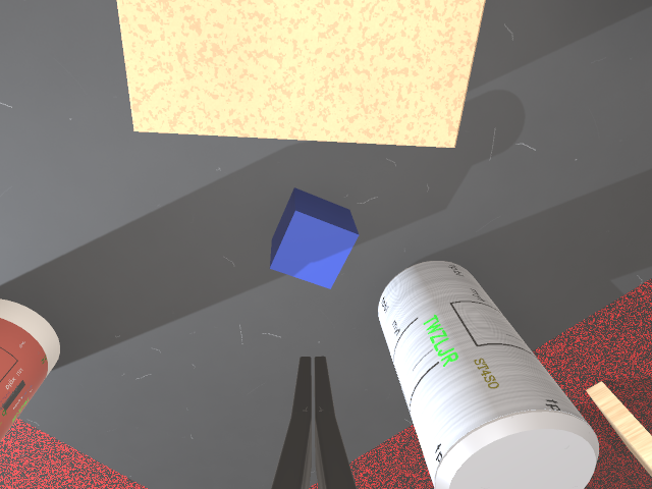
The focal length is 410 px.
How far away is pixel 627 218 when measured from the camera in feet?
0.833

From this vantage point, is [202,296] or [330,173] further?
[202,296]

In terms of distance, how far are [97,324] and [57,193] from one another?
0.085 m

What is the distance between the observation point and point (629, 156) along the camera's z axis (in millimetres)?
236

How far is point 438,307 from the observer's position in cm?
21.1

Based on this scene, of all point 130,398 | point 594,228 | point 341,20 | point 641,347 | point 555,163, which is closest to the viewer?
point 341,20

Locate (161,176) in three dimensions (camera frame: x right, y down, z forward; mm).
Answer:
(-87, -36, 218)

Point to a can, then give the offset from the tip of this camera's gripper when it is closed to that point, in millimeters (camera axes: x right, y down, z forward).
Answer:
(479, 388), offset (65, 8, 16)

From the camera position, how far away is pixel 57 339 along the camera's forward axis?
25.7 centimetres

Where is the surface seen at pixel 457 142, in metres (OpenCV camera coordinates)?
(0.071, -0.055, 0.224)

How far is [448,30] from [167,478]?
1.167 feet

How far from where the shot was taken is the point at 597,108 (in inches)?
8.73

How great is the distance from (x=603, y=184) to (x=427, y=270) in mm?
115

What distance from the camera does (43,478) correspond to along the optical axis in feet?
4.160

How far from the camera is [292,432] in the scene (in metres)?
0.114

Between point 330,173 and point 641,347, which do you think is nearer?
point 330,173

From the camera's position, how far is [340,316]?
26.9 centimetres

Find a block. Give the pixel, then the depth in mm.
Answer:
(313, 238), 204 mm
